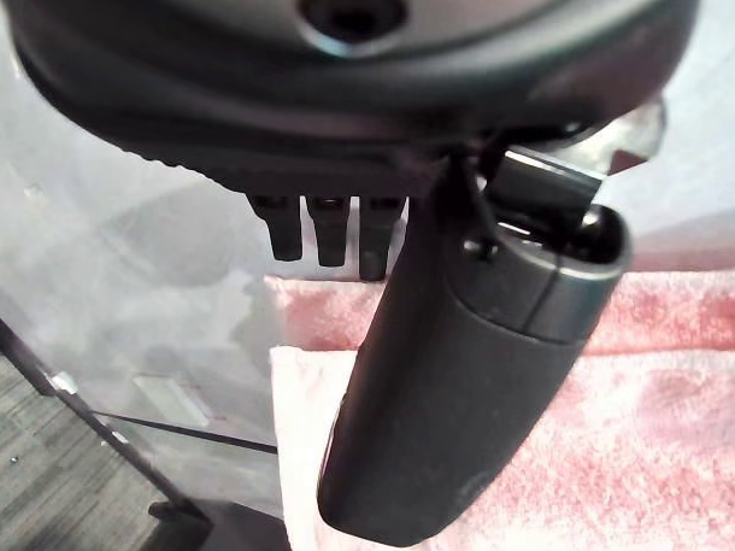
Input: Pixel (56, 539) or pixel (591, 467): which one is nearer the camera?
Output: From the camera's viewpoint, the closer of pixel (56, 539) and pixel (591, 467) is pixel (591, 467).
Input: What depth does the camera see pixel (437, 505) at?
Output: The camera is separated from pixel (437, 505) by 76 mm.
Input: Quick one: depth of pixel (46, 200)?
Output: In this image, the depth of pixel (46, 200) is roughly 293 mm.
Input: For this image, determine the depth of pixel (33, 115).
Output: The depth of pixel (33, 115) is 239 mm.
